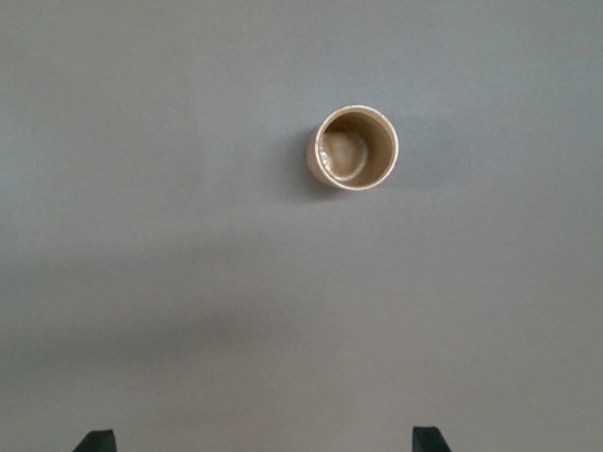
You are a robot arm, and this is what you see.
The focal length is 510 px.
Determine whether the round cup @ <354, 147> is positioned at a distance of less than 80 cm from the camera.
Yes

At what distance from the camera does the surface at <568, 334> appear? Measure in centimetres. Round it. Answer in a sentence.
The camera is separated from the surface at <568, 334> by 65 cm.

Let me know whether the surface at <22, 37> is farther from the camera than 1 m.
No

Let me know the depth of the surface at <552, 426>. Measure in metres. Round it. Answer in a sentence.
The surface at <552, 426> is at a depth of 0.66 m.

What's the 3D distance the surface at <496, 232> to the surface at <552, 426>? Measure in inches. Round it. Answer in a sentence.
The vector from the surface at <496, 232> to the surface at <552, 426> has a length of 11 in.

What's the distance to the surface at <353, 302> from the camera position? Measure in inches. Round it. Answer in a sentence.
The depth of the surface at <353, 302> is 25 in.

